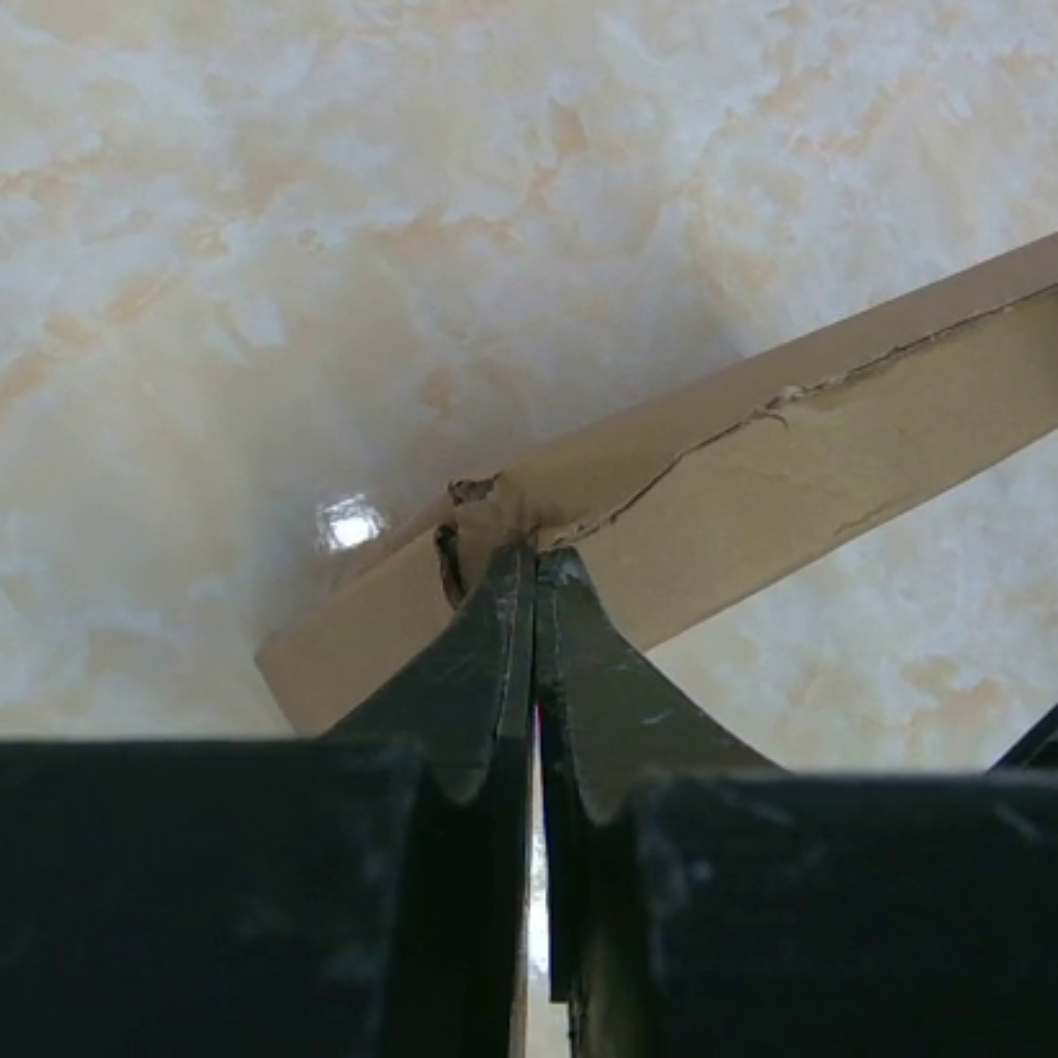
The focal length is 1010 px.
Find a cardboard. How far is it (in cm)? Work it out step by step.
Location: (704, 492)
Opposite edges: (695, 383), (776, 578)
Size in the image = √((776 − 695)² + (578 − 383)²) = 211 px
Actual size ≈ 3.8 cm
Distance from the camera = focal length × actual size ÷ size in the image = 1010 × 3.8 ÷ 211 = 18.2 cm
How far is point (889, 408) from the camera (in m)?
0.199
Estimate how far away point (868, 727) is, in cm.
35.3
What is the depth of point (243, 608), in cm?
26.3
